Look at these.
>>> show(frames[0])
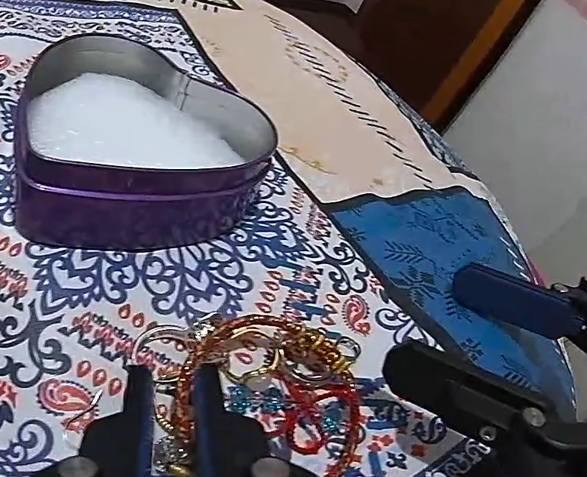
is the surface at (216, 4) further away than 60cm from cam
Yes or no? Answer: No.
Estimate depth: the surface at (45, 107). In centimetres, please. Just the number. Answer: 14.7
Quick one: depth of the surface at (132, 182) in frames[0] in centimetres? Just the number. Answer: 12.9
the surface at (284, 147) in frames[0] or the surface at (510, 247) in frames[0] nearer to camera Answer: surface at (284, 147) in frames[0]
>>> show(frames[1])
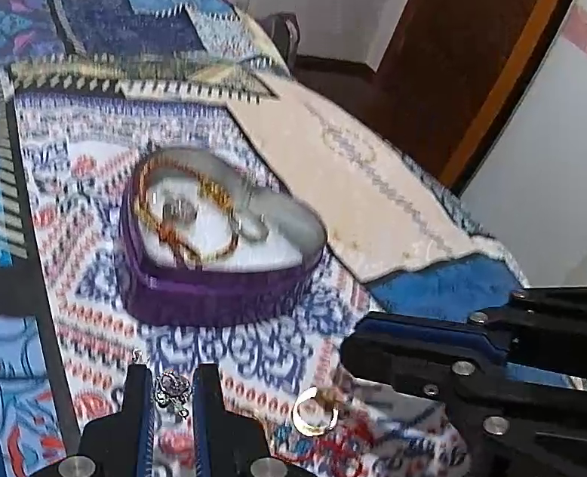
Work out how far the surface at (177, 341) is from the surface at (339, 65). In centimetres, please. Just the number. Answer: 226.4
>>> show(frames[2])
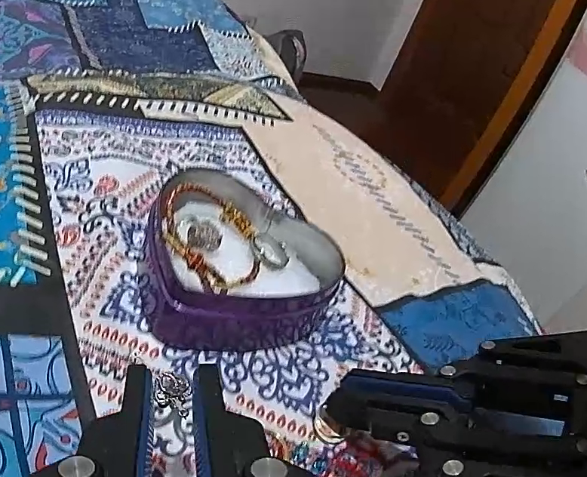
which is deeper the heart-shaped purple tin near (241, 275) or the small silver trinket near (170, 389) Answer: heart-shaped purple tin
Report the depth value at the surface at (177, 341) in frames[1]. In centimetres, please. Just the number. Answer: 18.3
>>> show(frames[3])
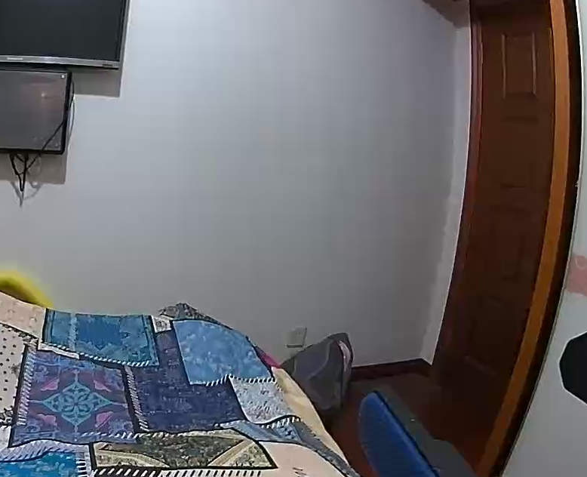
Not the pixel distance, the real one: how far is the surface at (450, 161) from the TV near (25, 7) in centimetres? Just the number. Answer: 205.8
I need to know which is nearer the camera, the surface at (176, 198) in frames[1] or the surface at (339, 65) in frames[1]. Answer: surface at (176, 198) in frames[1]
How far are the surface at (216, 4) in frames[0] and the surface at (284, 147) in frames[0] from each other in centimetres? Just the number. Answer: 18.2
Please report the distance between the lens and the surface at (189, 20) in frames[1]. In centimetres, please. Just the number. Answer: 65.3
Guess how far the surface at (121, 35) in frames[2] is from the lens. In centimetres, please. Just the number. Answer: 59.6
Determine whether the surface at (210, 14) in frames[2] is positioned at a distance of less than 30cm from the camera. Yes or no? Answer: No.
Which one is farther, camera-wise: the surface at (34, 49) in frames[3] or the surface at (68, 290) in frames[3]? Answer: surface at (68, 290) in frames[3]
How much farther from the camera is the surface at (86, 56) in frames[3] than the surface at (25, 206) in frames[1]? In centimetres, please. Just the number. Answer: 115.5
